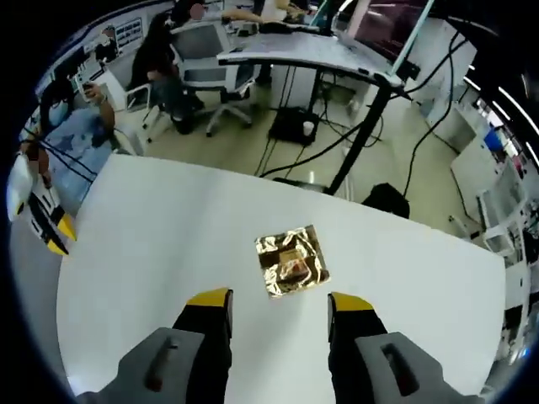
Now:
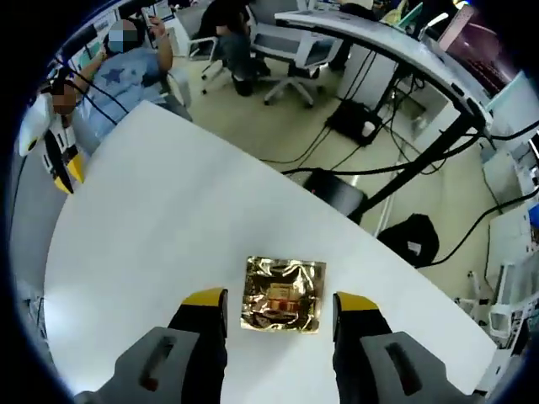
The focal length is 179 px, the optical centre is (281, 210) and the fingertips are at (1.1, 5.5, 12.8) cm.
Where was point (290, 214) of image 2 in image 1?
[274, 202]
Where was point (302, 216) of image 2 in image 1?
[284, 201]
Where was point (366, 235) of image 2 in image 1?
[343, 201]
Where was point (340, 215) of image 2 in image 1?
[315, 192]
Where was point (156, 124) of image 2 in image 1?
[131, 170]
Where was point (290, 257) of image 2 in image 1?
[285, 230]
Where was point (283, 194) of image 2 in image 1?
[262, 191]
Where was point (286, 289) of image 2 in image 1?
[292, 253]
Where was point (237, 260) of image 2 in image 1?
[247, 247]
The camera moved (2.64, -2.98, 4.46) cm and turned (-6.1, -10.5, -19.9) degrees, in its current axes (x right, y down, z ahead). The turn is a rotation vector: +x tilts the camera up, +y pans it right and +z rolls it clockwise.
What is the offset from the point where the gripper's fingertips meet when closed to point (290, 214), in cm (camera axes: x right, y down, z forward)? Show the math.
Match in image 1: (274, 202)
Lens distortion: small
With the camera's turn undone = (274, 202) rotated by (6.1, 10.5, 19.9) degrees = (313, 187)
Parallax in y = 187 - 214 = -27 px
Pixels from centre = 187 - 210 = -23 px
Depth = (focal length · move down - pixels from centre · move ahead) / parallax = (179 · (-2.98) - (-23) · 4.46) / (-27) = (-533.42 - (-102.58)) / (-27) = -430.84 / (-27) = 16.0 cm
Right of the camera = (x - centre x) · depth / focal length = (290 - 281) · 16.0 / 179 = 0.8 cm
Down from the camera = (y - centre y) · depth / focal length = (214 - 210) · 16.0 / 179 = 0.4 cm
From the fingertips = (right, down, depth) - fingertips = (0.8, 0.4, 16.0) - (1.1, 5.5, 12.8) = (-0.3, -5.1, 3.2) cm
Between the fingers? no
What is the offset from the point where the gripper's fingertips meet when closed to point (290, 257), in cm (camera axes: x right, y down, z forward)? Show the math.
Match in image 1: (285, 230)
Lens distortion: small
With the camera's turn undone = (285, 230) rotated by (6.1, 10.5, 19.9) degrees = (314, 217)
Parallax in y = 217 - 257 = -40 px
Pixels from centre = 217 - 210 = 7 px
Depth = (focal length · move down - pixels from centre · move ahead) / parallax = (179 · (-2.98) - 7 · 4.46) / (-40) = (-533.42 - 31.22) / (-40) = -564.64 / (-40) = 14.1 cm
Right of the camera = (x - centre x) · depth / focal length = (290 - 281) · 14.1 / 179 = 0.7 cm
Down from the camera = (y - centre y) · depth / focal length = (257 - 210) · 14.1 / 179 = 3.7 cm
From the fingertips = (right, down, depth) - fingertips = (0.7, 3.7, 14.1) - (1.1, 5.5, 12.8) = (-0.4, -1.8, 1.3) cm
Between the fingers? maybe
